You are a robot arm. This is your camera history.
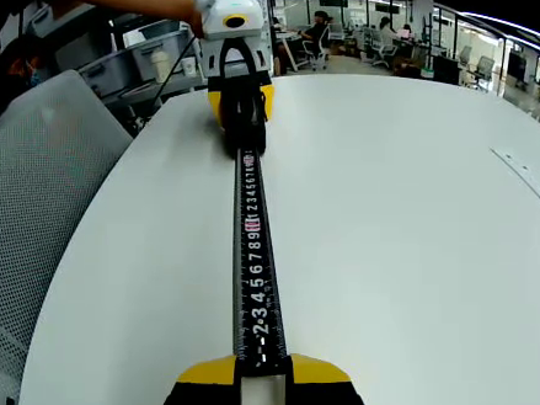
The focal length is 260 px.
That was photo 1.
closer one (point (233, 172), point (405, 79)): point (233, 172)
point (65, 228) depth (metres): 0.26
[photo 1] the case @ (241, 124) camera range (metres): 0.27
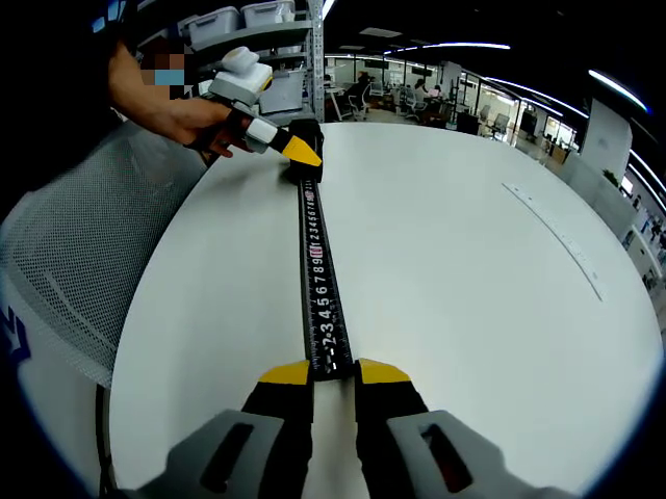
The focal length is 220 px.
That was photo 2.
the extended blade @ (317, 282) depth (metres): 0.16
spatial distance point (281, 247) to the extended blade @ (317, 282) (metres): 0.06
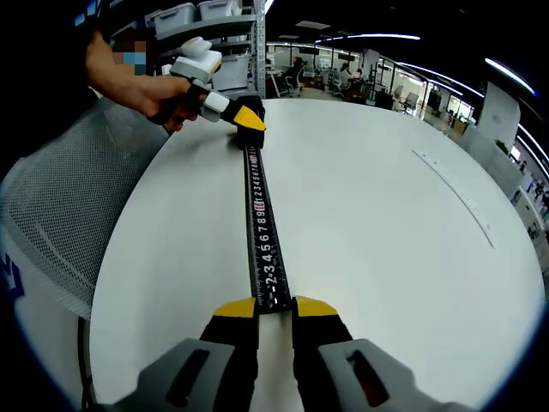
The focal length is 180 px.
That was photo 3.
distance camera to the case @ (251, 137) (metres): 0.27
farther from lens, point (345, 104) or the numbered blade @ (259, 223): point (345, 104)
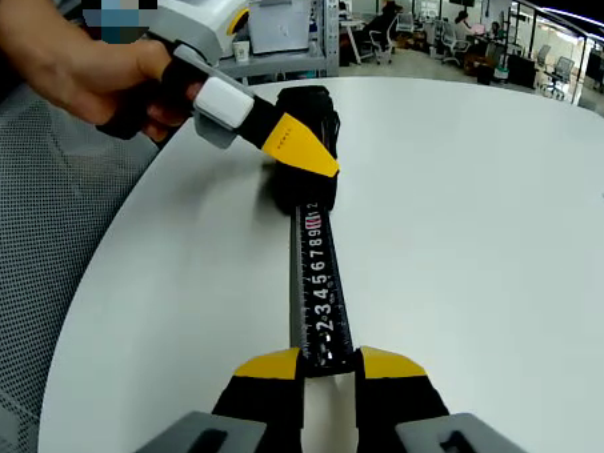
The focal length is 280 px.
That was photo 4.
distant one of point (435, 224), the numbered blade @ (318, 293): point (435, 224)
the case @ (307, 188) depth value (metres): 0.20
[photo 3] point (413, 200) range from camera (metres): 0.21
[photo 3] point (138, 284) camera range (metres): 0.12
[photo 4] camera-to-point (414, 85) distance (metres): 0.48
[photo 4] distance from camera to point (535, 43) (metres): 3.08
